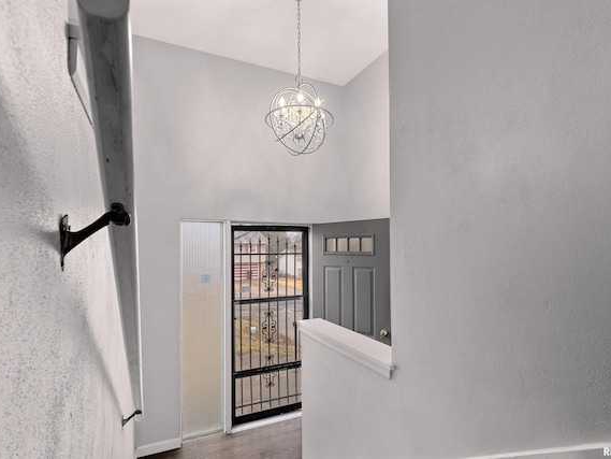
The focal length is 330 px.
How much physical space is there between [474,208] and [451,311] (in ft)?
1.14

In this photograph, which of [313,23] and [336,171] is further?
[336,171]

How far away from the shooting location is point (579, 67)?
2.53 feet

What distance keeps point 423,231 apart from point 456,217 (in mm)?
148

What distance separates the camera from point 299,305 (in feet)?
11.7

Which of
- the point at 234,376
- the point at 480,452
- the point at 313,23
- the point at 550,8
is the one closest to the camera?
the point at 550,8

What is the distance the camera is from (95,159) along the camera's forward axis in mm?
718

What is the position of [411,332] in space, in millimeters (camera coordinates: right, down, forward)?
(403, 393, 1260)

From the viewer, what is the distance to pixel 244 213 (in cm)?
313

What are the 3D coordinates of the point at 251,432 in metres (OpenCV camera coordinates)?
(-0.51, 1.90, 3.05)

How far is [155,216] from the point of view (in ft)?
9.03

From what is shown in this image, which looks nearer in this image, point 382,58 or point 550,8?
point 550,8

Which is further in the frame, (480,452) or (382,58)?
(382,58)

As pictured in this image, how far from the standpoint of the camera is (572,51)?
784 mm

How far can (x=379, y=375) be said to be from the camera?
1.41 m

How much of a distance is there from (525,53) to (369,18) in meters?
2.13

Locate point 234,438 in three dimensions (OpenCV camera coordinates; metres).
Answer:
(-0.65, 1.90, 2.96)

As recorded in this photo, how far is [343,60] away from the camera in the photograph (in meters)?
3.22

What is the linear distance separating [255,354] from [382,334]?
132 cm

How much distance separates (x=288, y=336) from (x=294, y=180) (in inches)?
65.4

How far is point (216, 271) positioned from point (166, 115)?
147cm

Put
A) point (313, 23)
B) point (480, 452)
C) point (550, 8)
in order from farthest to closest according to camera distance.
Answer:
point (313, 23)
point (480, 452)
point (550, 8)

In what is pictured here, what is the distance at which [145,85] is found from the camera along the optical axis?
2744mm
